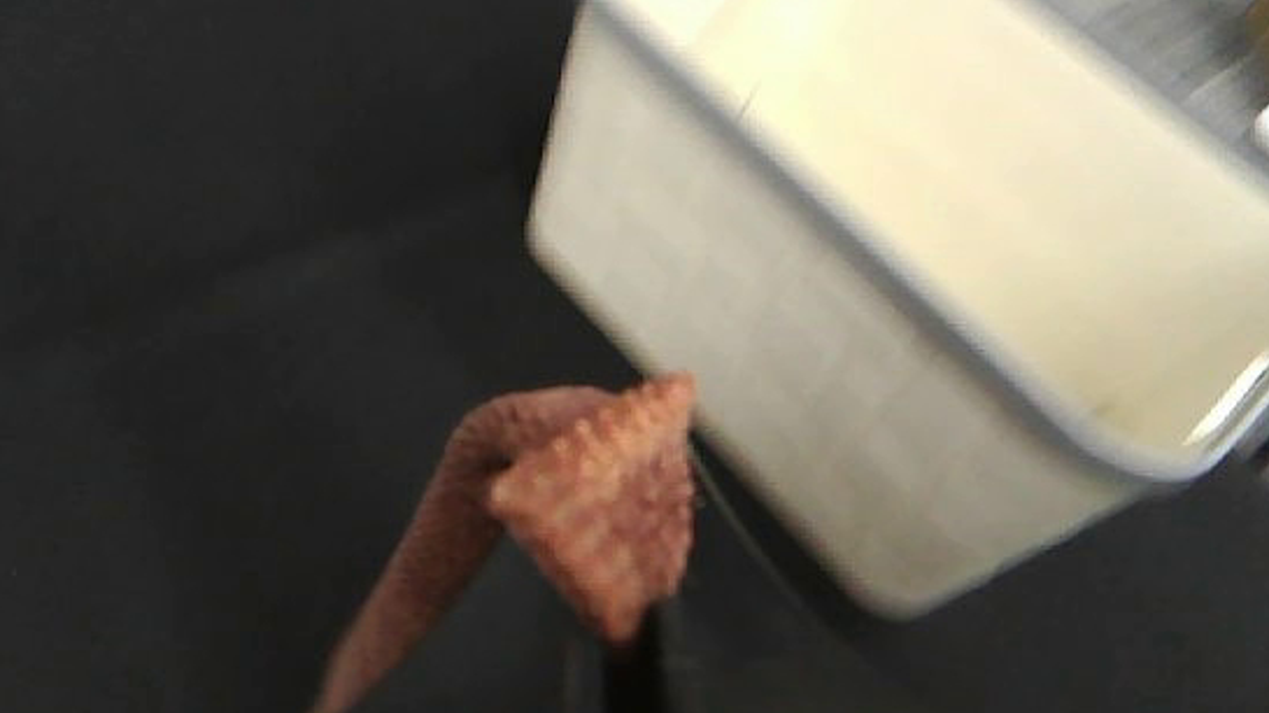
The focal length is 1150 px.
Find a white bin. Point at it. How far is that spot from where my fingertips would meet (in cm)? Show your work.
Where the fingertips would meet: pixel (607, 510), depth ≈ 12.1 cm
White bin: pixel (899, 269), depth ≈ 47.1 cm
Forward = object depth - fingertip depth = 47.1 - 12.1 = 35.0 cm
Right of the fingertips ≈ 12.0 cm
Down from the fingertips ≈ -0.7 cm
Total distance = sqrt(forward^2 + right^2 + down^2) = sqrt(35.0^2 + 12.0^2 + (-0.7)^2) = 37.0 cm
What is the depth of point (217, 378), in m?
0.580
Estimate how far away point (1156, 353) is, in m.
0.660
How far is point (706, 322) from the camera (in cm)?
59.1
